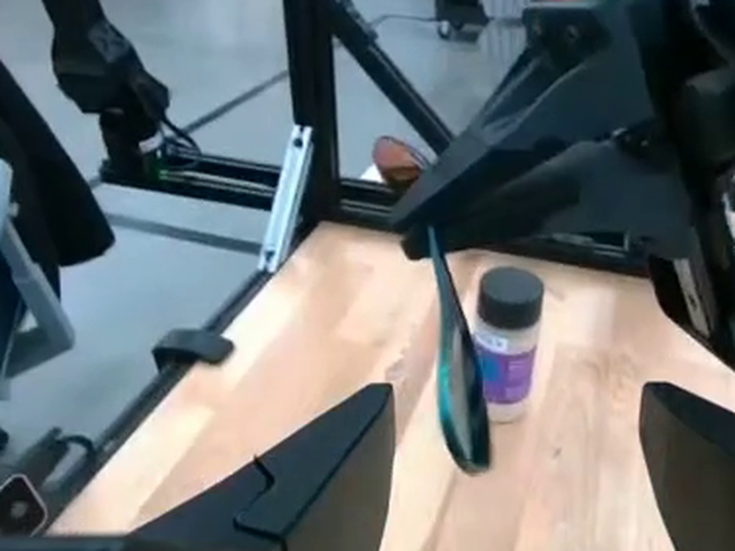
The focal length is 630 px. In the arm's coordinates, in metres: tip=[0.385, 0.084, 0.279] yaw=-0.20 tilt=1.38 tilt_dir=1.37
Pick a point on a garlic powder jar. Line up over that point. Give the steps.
Garlic powder jar: at (509, 342)
Where the gripper would land: below the picture
Error right in the picture ≈ 0.031 m
Error up in the picture ≈ 0.266 m
Picture right, in the arm's axes = (cos(yaw), sin(yaw)) = (cos(-0.20), sin(-0.20)) = (0.980, -0.199)
Picture up, in the arm's axes = (-sin(yaw), cos(yaw)) = (0.199, 0.980)
Move = error right × picture right + error up × picture up = 0.031 × (0.980, -0.199) + 0.266 × (0.199, 0.980) = (0.083, 0.255) m
Target = tip + move = (0.385, 0.084) + (0.083, 0.255) = (0.468, 0.339) m
Length of the move = √(0.083² + 0.255²) = 0.268 m
Lined up already (within 0.02 m)? 0.268 ≥ 0.02, so no
